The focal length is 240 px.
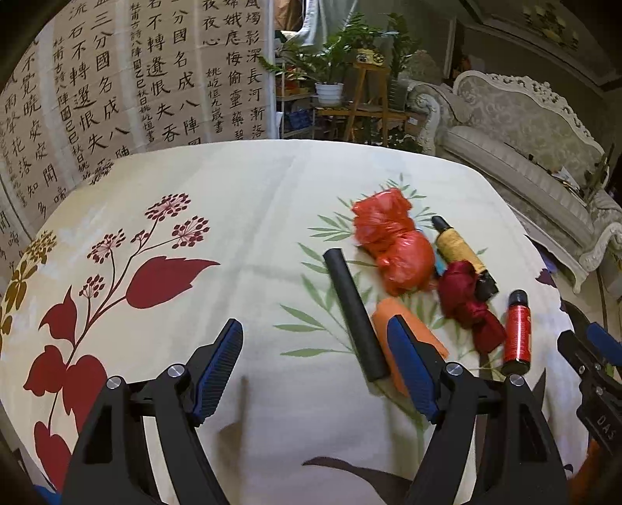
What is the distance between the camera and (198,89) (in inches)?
26.65

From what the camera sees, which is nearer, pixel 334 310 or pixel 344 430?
pixel 344 430

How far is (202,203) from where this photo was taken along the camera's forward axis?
23.2cm

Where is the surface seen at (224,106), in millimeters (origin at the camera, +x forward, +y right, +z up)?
(804, -380, 659)

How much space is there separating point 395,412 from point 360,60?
1.416 m

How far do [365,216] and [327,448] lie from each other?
15.2 centimetres

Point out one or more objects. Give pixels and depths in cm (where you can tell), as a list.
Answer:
- gold bottle (460,249): 16.9 cm
- desk (241,202): 23.2 cm
- black tube (355,315): 14.5 cm
- dark red knotted cloth (466,299): 13.6 cm
- orange-red plastic bag (390,238): 16.1 cm
- red bottle (516,330)

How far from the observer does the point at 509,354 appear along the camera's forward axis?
11.1cm

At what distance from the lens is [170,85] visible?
58.5 cm

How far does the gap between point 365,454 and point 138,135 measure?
1.047m

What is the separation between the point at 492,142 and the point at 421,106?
1.780ft

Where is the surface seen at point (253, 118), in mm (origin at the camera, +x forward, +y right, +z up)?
(937, -281, 661)

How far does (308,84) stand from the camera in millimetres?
1160

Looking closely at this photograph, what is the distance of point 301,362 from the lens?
0.130 meters

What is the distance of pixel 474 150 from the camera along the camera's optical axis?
1.136 m

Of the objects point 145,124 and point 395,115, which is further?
point 395,115

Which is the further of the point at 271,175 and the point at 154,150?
the point at 154,150

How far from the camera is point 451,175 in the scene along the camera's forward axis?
0.304 m
